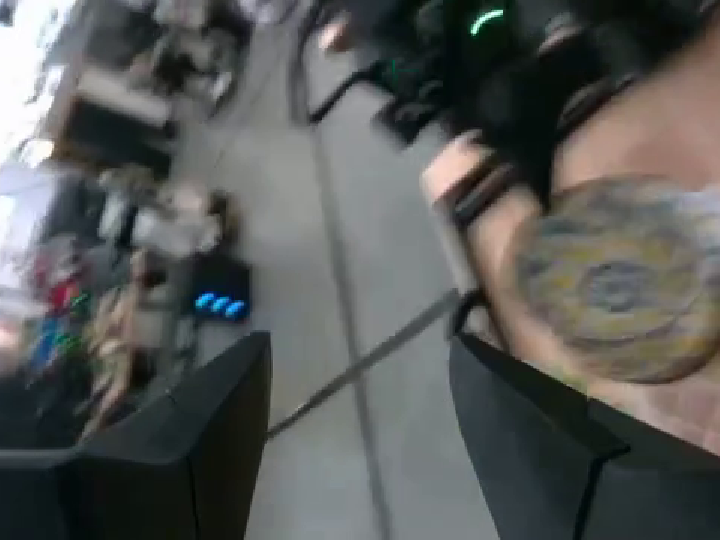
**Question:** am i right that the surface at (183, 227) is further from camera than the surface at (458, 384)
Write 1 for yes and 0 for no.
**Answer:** 1

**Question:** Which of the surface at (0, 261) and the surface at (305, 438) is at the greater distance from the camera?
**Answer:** The surface at (0, 261)

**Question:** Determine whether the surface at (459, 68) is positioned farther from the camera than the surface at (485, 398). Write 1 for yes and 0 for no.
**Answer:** 1

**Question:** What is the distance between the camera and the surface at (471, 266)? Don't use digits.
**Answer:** Seventy-nine centimetres

